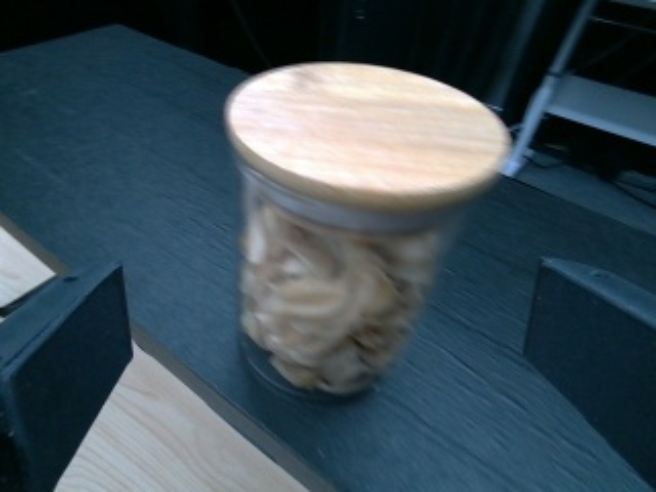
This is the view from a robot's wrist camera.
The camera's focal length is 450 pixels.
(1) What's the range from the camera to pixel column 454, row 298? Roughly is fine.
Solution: Maybe 10 inches.
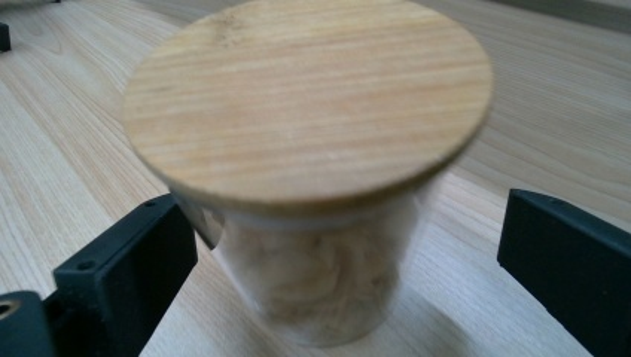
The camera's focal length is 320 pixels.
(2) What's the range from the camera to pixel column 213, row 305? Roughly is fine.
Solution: Maybe 5 inches.
